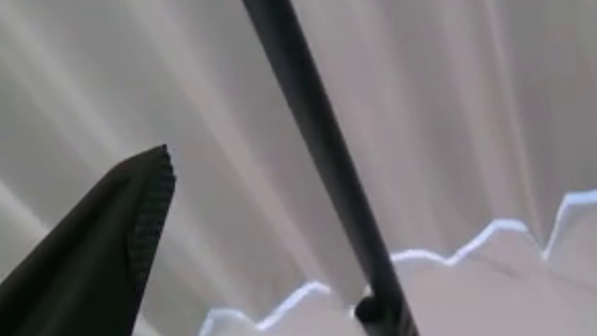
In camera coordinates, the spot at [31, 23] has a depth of ninety-three centimetres.
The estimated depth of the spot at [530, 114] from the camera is one hundred thirteen centimetres.
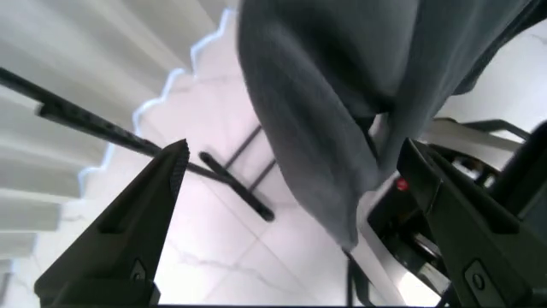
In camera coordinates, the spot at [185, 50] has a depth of one hundred twenty-five centimetres.
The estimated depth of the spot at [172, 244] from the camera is one hundred nine centimetres.
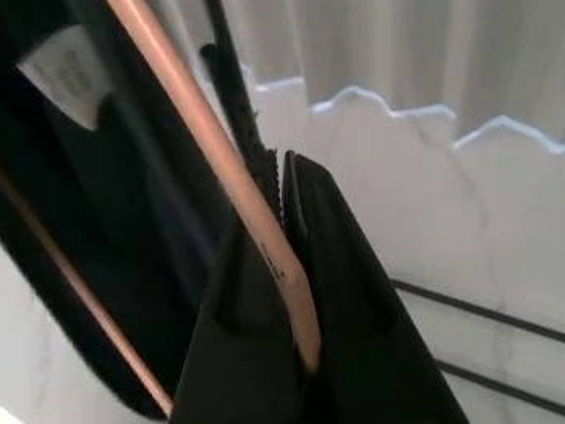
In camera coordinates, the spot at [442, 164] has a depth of one hundred thirty-seven centimetres.
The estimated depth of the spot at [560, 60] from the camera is one hundred fifteen centimetres.
